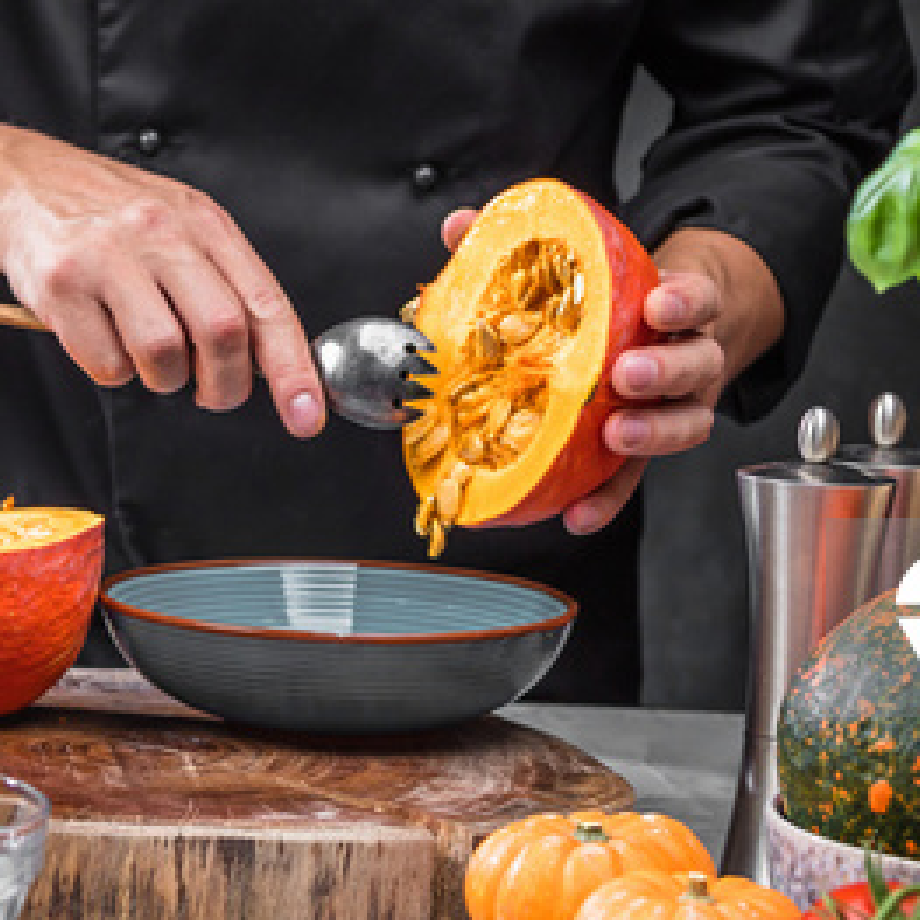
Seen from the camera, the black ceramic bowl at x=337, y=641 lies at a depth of 132.6 centimetres.
